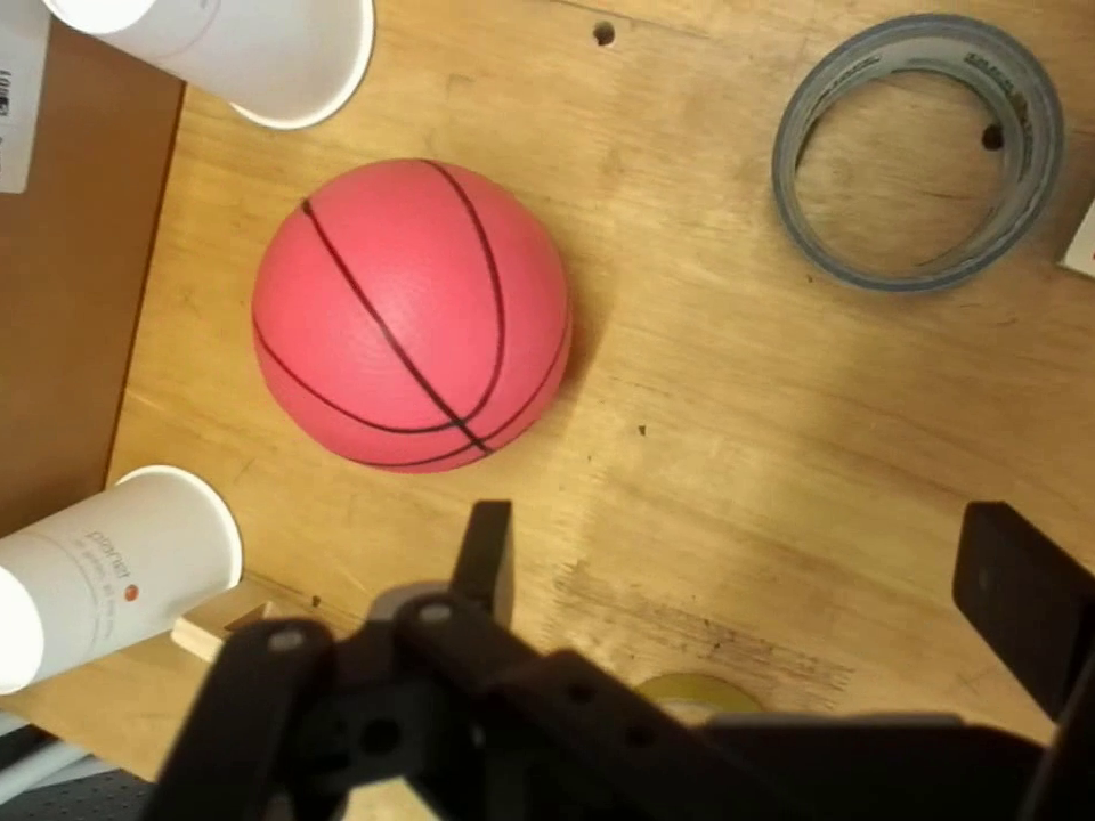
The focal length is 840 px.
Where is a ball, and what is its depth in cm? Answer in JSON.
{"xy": [412, 316], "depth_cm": 26.8}
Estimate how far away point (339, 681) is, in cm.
11.0
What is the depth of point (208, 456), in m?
0.432
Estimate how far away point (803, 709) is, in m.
0.373
